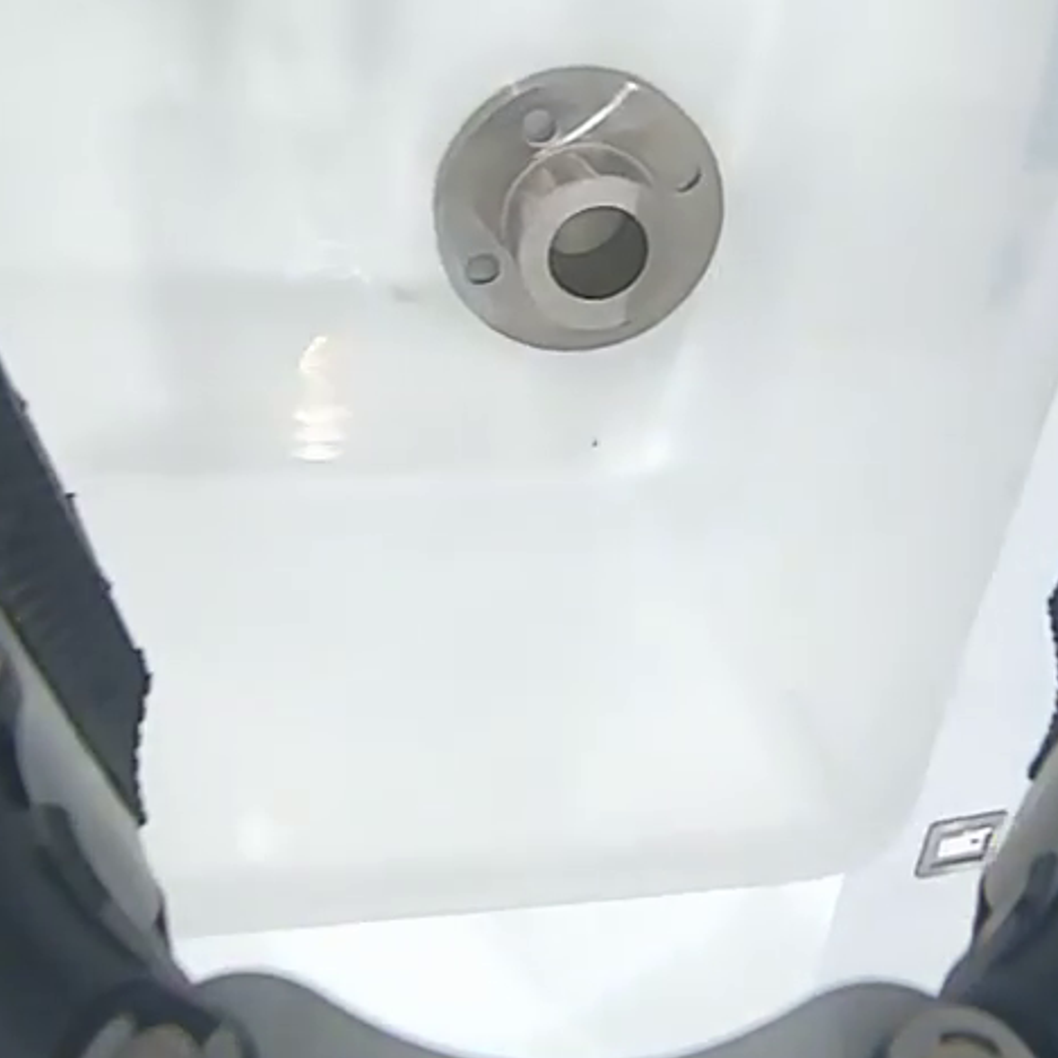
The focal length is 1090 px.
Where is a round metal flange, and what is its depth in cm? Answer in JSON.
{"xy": [573, 202], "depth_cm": 19.0}
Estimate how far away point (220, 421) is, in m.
0.222
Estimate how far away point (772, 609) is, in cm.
22.4
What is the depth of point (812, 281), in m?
0.232
